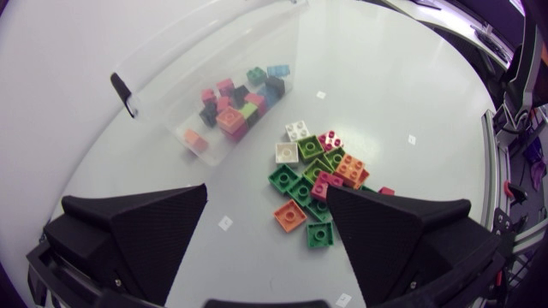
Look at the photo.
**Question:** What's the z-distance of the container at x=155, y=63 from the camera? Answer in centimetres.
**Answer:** It's about 27.1 centimetres away.

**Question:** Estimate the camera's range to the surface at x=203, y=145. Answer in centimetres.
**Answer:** 25.2 centimetres.

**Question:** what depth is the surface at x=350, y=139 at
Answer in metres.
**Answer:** Close to 0.298 metres.

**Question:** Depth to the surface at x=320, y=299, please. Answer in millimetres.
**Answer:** Its depth is about 179 millimetres.

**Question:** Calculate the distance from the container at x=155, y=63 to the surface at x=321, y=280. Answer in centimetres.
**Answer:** About 40.9 centimetres, straight-line.

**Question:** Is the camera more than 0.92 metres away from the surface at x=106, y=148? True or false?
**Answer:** False

